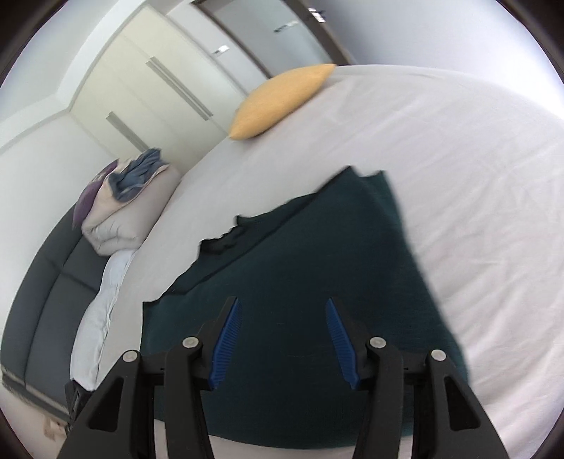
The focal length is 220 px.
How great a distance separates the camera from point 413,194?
189 mm

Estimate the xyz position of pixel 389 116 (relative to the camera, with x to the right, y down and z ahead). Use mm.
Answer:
(179, -211, 293)

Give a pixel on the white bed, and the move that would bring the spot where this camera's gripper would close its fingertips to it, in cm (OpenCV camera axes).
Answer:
[458,159], offset (18.9, -12.6, 3.8)

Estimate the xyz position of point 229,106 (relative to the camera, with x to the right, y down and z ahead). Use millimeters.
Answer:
(-641, -1573, 2145)

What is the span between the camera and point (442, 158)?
0.600ft

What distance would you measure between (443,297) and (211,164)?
1.12m

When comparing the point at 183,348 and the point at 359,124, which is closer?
the point at 183,348

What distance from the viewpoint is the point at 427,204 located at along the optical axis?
0.562ft

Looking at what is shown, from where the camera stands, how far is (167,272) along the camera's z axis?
1.586 feet

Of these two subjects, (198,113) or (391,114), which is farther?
(198,113)

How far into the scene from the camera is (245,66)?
7.040 ft

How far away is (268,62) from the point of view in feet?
8.22

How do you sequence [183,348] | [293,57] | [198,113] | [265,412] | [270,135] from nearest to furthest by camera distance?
[183,348]
[265,412]
[270,135]
[198,113]
[293,57]

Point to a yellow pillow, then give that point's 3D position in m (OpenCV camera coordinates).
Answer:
[282, 99], at (-0.007, -0.481, 0.625)

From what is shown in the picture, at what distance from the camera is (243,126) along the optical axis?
25.37 inches

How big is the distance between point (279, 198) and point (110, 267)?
4.317 ft

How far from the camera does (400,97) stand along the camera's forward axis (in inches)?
11.93

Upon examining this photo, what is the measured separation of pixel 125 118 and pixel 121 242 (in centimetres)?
183.4

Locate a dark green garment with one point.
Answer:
(317, 282)

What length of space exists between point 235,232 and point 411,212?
26.2 centimetres
